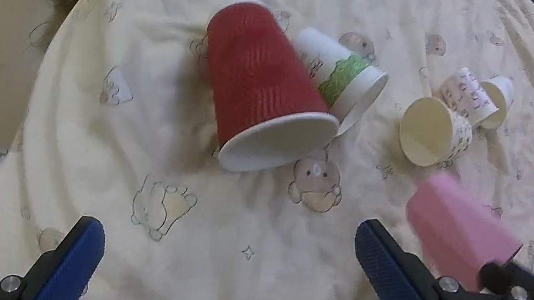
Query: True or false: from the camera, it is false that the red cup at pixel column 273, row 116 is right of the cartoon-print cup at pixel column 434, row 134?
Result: true
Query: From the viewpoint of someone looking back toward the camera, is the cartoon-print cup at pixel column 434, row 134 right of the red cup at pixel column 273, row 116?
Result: no
